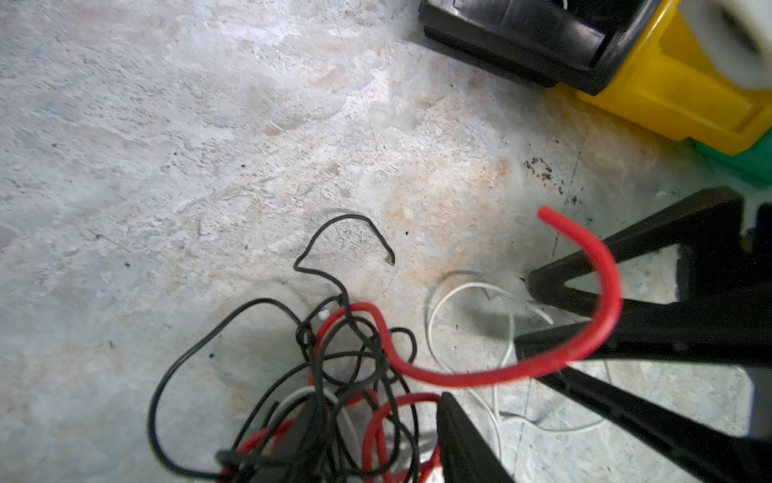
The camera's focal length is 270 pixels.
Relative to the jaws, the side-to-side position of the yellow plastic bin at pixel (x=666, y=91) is 18 centimetres to the right.
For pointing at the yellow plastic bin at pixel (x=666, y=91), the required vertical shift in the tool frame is up.
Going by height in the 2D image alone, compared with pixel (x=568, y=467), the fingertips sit higher.
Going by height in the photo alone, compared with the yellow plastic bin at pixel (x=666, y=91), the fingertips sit lower.
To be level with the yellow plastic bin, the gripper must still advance 12 centimetres.
